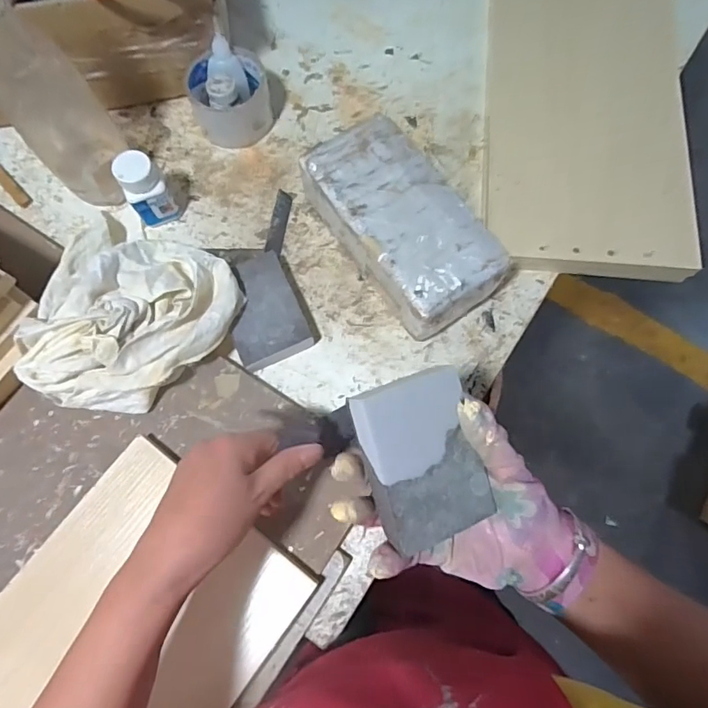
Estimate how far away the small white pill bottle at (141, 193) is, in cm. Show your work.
Edge pixels: (125, 150), (164, 224)
Actual size ~ 8.3 cm
Size in the image = sqrt((164 - 125)**2 + (224 - 150)**2) = 84 px
Focal length ~ 490 px
Distance from the camera = focal length * actual size / size in the image = 490 * 8.3 / 84 = 48.4 cm
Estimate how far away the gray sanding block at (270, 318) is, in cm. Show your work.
Edge pixels: (240, 261), (285, 358)
Actual size ~ 10.3 cm
Size in the image = sqrt((285 - 240)**2 + (358 - 261)**2) = 107 px
Distance from the camera = focal length * actual size / size in the image = 490 * 10.3 / 107 = 47.2 cm
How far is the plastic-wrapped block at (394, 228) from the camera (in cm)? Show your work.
Edge pixels: (338, 134), (473, 308)
Actual size ~ 21.3 cm
Size in the image = sqrt((473 - 338)**2 + (308 - 134)**2) = 220 px
Distance from the camera = focal length * actual size / size in the image = 490 * 21.3 / 220 = 47.4 cm
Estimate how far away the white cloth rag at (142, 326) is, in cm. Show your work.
Edge pixels: (176, 242), (75, 409)
Actual size ~ 17.6 cm
Size in the image = sqrt((176 - 75)**2 + (409 - 242)**2) = 195 px
Distance from the camera = focal length * actual size / size in the image = 490 * 17.6 / 195 = 44.2 cm
